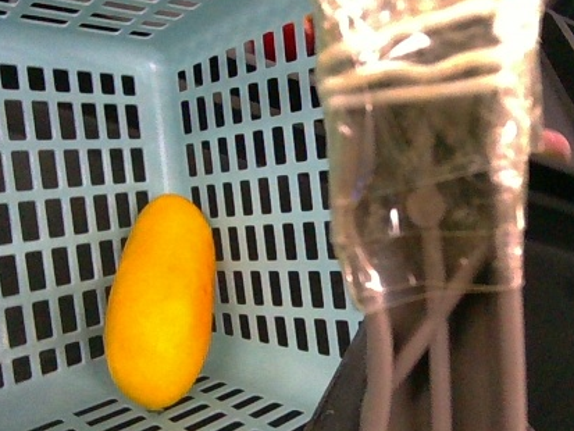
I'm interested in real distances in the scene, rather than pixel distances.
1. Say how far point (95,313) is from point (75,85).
13.2 centimetres
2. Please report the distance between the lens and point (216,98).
34.0 centimetres
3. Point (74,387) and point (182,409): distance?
6.4 centimetres
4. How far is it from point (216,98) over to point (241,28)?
5.0 centimetres
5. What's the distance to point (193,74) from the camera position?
34.8 centimetres
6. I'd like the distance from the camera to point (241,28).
30.5 centimetres
